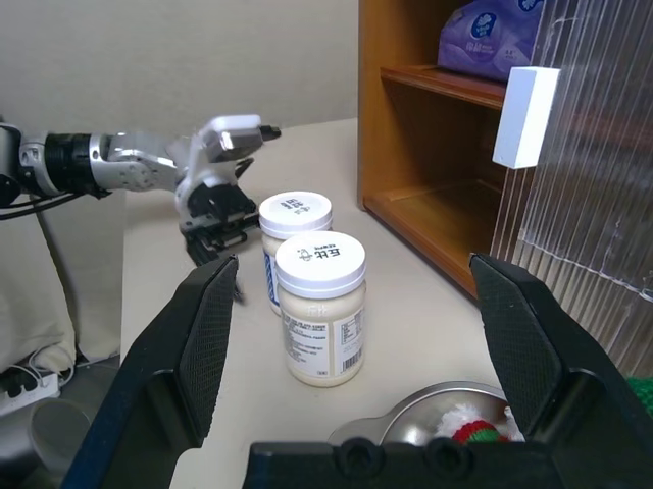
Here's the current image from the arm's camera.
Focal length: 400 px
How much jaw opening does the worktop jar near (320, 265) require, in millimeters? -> 48
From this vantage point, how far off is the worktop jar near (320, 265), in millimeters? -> 226
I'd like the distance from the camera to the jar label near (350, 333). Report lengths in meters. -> 0.237
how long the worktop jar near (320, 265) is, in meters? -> 0.096
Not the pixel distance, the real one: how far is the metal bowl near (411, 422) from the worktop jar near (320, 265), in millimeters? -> 94
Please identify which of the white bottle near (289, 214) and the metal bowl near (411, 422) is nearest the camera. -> metal bowl
